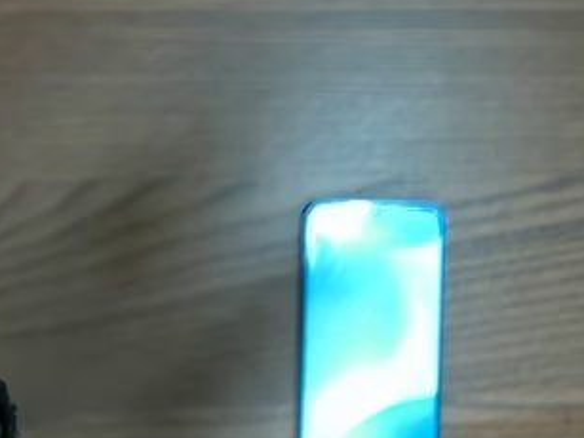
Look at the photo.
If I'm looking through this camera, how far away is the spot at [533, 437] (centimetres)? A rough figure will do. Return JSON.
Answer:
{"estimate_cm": 34}
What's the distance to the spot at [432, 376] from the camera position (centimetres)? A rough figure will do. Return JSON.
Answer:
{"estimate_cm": 33}
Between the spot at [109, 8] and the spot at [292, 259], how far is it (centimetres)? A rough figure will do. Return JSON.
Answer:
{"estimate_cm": 16}
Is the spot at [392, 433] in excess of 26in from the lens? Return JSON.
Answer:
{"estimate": false}
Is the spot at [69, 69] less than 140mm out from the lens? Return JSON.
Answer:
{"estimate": false}
